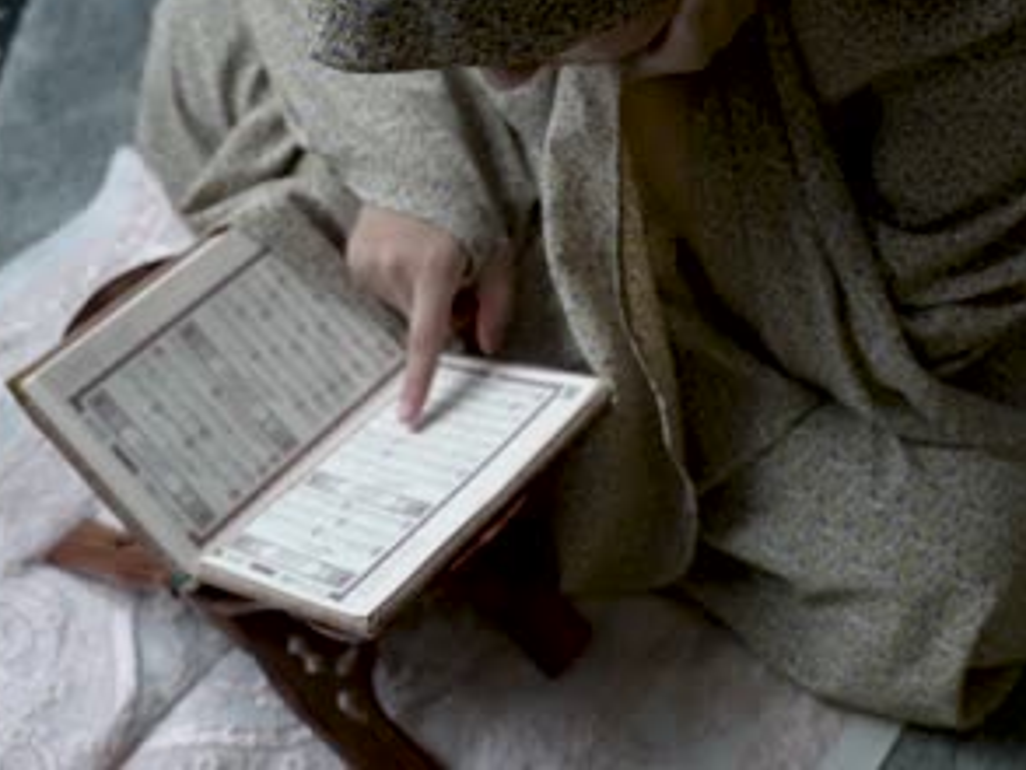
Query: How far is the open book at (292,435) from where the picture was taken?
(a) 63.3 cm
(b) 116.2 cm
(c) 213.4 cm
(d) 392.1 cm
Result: (b) 116.2 cm
